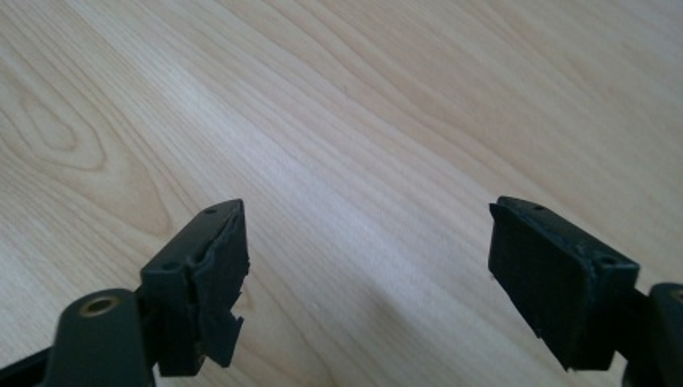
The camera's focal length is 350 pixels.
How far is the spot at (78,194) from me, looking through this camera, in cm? 12.4
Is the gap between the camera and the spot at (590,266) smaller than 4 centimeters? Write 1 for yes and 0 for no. 0
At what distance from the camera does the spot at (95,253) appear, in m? 0.116
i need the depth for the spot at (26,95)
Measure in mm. 136
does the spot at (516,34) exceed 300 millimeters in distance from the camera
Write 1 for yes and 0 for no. 0
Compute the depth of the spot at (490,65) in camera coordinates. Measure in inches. 8.0
